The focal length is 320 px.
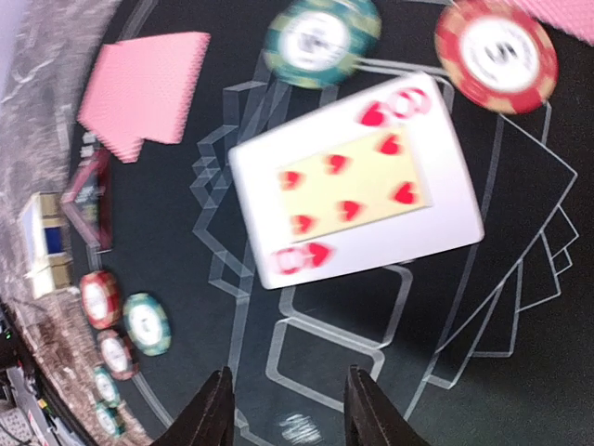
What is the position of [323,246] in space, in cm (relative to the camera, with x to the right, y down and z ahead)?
(1.4, 0.9, 12.3)

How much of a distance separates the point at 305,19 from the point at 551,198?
11.5 centimetres

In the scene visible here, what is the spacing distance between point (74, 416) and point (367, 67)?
1.537ft

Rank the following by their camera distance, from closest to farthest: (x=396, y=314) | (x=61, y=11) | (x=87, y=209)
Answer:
(x=396, y=314) → (x=87, y=209) → (x=61, y=11)

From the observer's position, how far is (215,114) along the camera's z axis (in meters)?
0.143

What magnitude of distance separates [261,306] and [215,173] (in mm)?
64

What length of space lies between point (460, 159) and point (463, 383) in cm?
8.4

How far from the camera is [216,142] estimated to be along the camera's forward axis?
0.471ft

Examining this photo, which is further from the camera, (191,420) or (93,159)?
(93,159)

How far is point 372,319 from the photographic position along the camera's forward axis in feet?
0.381

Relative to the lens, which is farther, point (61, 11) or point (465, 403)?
point (61, 11)

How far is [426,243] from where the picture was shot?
10.5 cm

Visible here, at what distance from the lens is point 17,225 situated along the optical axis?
316 mm

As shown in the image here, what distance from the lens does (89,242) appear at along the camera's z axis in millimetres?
206

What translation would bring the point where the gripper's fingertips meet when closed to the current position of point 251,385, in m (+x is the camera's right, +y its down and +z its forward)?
(-0.019, 0.029, 0.052)

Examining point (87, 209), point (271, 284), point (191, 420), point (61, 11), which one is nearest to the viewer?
point (191, 420)

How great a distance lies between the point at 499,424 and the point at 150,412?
22.2cm

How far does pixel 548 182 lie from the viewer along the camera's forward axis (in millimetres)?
83

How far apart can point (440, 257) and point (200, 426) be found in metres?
0.092

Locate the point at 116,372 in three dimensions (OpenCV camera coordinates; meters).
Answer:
(-0.128, 0.110, 0.195)

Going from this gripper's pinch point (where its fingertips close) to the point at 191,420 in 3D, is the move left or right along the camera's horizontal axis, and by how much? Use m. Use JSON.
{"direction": "left", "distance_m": 0.023}

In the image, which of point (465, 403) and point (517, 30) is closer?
point (517, 30)

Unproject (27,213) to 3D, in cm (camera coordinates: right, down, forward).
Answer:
(-25.6, -1.0, 23.9)

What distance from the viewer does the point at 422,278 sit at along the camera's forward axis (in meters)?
0.106

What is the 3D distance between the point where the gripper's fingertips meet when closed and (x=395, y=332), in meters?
0.046

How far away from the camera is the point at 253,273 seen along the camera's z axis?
139 millimetres

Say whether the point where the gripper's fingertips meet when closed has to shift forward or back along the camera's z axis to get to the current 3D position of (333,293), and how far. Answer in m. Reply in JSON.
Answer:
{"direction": "forward", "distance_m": 0.029}
